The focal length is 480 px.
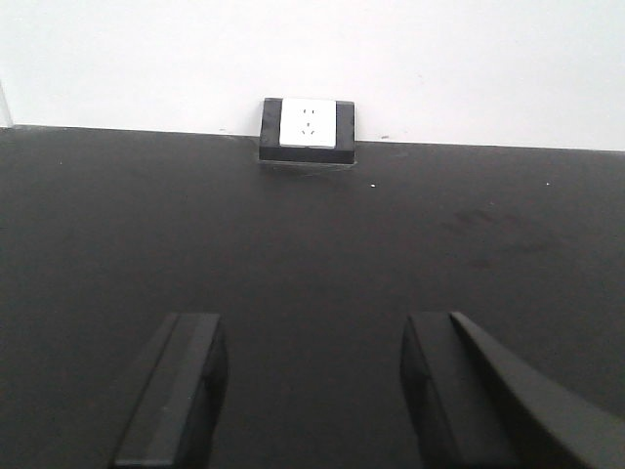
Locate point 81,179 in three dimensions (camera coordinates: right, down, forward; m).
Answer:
(-0.319, -0.055, 0.675)

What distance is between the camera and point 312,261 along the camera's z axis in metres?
0.54

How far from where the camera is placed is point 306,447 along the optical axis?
1.172 ft

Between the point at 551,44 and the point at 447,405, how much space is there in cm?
78.2

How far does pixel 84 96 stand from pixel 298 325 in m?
0.57

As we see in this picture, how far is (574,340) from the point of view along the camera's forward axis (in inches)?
18.00

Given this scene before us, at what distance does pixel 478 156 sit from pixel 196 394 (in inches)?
30.07

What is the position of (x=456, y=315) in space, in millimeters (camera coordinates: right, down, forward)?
(33, 22, 109)

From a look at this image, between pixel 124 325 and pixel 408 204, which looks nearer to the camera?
pixel 124 325

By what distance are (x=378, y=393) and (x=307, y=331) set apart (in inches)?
3.48

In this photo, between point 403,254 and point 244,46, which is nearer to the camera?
point 403,254

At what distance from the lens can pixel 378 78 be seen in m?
0.76

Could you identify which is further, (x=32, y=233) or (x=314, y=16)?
(x=314, y=16)

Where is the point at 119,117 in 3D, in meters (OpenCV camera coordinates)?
(-0.321, -0.169, 0.812)

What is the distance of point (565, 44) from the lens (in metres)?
0.73

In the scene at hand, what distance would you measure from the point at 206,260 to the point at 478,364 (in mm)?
467

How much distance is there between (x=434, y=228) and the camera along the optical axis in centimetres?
60.8

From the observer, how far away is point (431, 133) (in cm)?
81.4

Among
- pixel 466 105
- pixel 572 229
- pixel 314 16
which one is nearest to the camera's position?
pixel 572 229

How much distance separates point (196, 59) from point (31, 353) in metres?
0.50

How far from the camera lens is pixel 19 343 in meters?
0.43

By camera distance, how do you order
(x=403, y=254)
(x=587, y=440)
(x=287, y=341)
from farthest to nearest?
(x=403, y=254), (x=287, y=341), (x=587, y=440)

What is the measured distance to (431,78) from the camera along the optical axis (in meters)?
0.76
